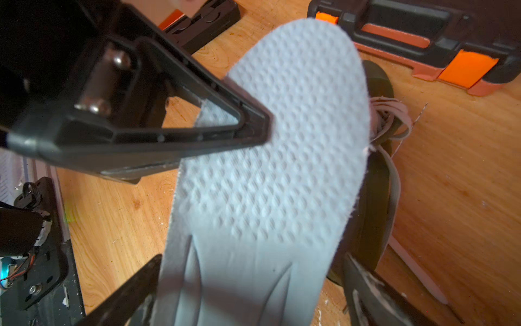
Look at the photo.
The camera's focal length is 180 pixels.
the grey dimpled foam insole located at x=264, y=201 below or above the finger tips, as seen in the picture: above
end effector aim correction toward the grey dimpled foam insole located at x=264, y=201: right: 0.004 m, then up: 0.034 m
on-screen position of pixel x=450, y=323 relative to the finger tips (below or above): below
